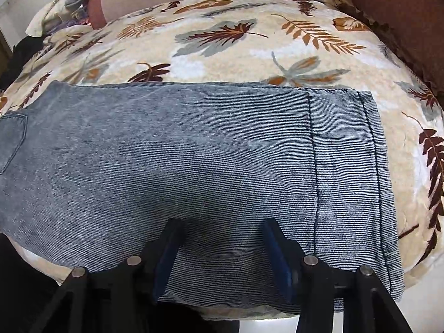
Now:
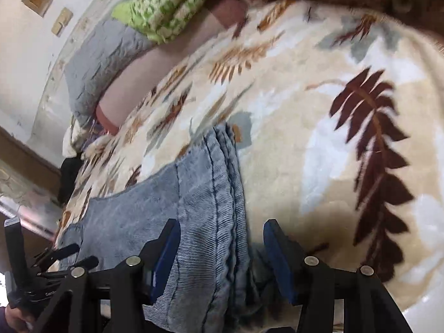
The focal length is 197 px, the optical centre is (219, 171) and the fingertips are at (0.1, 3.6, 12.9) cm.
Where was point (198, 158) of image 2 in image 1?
[339, 107]
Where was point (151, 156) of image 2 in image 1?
[193, 61]
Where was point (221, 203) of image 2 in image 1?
[381, 167]
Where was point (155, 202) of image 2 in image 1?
[248, 121]
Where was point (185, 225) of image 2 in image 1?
[330, 173]
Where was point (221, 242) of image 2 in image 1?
[385, 204]
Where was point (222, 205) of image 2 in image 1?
[382, 169]
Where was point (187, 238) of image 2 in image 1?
[334, 190]
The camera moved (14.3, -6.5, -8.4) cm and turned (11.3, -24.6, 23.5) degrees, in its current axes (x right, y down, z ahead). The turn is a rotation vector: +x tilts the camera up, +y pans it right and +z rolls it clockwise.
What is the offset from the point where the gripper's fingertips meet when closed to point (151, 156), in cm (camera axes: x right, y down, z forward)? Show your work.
Same point in image 1: (193, 61)
Lens distortion: noticeable, but triangulation still works here
Corrected for the turn = (193, 61) rotated by (-11.3, 24.6, -23.5) degrees = (244, 108)
Parallax in x = 244 - 151 = 93 px
Pixels from centre = 244 - 219 = 25 px
Depth = (focal length × move right - pixels from centre × move ahead) / parallax = (197 × 14.3 - 25 × (-8.4)) / 93 = (2817.1 - (-210)) / 93 = 3027.1 / 93 = 32.5 cm
Right of the camera ≈ -11.8 cm
Down from the camera ≈ -2.6 cm
From the fingertips = (right, down, depth) - fingertips = (-11.8, -2.6, 32.5) - (0.1, 3.6, 12.9) = (-11.9, -6.2, 19.6) cm
Between the fingers? no
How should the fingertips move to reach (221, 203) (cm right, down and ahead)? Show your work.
Same point in image 1: (381, 167)
Lens distortion: too large to triangulate
Depth by eye ≈ 13.8 cm
Right of the camera = (x - centre x) × depth / focal length = (221 - 219) × 13.8 / 197 = 0.1 cm
Down from the camera = (y - centre y) × depth / focal length = (203 - 171) × 13.8 / 197 = 2.2 cm
From the fingertips = (right, down, depth) - fingertips = (0.1, 2.2, 13.8) - (0.1, 3.6, 12.9) = (0.0, -1.4, 0.9) cm
Between the fingers? maybe
